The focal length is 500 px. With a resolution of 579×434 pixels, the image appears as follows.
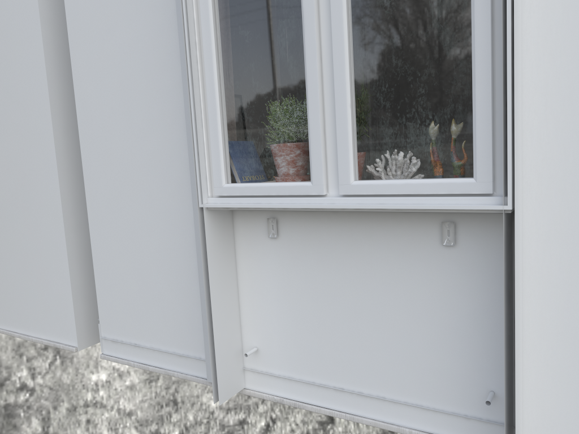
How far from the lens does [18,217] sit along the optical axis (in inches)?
112

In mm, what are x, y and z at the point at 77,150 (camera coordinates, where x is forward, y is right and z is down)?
(2689, -1139, -350)

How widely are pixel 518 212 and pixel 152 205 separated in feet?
5.03

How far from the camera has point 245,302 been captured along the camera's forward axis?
6.76ft

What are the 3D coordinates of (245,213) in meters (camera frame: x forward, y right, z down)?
(2.00, -0.18, -0.01)

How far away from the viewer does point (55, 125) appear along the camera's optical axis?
2578mm

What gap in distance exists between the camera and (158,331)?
236 cm

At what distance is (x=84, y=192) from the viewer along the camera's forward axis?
108 inches

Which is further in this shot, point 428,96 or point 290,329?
point 290,329

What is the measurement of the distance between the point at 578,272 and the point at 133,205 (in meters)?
1.81

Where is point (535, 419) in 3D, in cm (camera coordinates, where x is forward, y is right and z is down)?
(150, 74, 61)

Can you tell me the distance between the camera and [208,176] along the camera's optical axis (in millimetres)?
1902

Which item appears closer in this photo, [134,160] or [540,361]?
[540,361]

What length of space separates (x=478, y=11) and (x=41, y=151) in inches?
88.2

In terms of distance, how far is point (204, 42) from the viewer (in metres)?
1.82

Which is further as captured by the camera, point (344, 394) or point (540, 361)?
point (344, 394)

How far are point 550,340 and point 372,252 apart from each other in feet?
1.96

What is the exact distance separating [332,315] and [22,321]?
81.6 inches

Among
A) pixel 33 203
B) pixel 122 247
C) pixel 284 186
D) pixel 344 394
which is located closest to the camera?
pixel 284 186

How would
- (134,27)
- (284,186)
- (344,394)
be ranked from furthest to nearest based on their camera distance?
(134,27)
(344,394)
(284,186)

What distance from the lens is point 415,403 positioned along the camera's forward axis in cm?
173

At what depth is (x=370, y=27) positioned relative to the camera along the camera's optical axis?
4.97 feet

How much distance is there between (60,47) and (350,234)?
1879 mm
